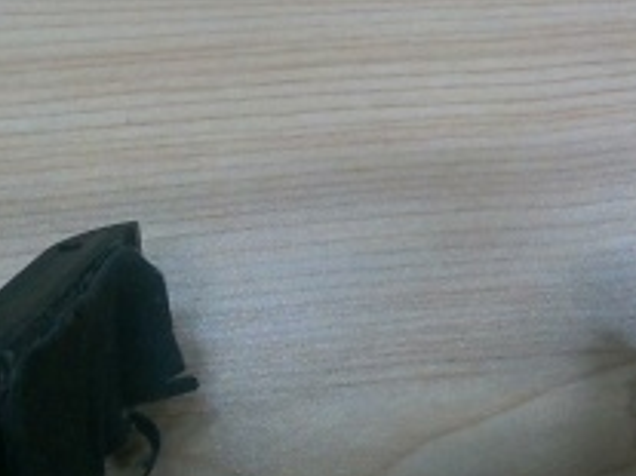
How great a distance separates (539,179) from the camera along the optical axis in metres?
0.12

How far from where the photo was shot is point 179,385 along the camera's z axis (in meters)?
0.10

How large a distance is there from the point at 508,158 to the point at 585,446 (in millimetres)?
51

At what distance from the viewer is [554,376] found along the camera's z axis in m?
0.10

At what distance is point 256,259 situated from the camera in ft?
0.36

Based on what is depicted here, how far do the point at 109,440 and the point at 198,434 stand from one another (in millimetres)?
18

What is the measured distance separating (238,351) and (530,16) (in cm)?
8.9

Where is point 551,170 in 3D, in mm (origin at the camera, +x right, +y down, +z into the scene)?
(42, -12, 117)

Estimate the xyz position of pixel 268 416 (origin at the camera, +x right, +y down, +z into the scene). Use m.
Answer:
(-0.007, 0.027, 0.100)

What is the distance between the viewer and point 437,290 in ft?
0.35

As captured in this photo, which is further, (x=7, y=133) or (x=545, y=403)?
(x=7, y=133)

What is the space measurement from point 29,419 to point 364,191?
6.9 cm

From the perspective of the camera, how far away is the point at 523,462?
0.313 feet

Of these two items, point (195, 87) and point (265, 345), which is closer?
point (265, 345)

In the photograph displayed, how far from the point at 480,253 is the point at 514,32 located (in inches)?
1.99

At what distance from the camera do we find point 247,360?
0.10 metres

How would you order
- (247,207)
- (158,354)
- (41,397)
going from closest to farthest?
(41,397), (158,354), (247,207)

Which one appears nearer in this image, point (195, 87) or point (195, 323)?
point (195, 323)

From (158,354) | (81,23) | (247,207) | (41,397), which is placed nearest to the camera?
(41,397)

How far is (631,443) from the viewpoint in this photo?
9.6 centimetres

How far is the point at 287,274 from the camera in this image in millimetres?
110

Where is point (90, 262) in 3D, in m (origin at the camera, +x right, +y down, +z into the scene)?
(-0.027, 0.003, 0.080)

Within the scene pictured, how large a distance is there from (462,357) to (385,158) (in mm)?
38
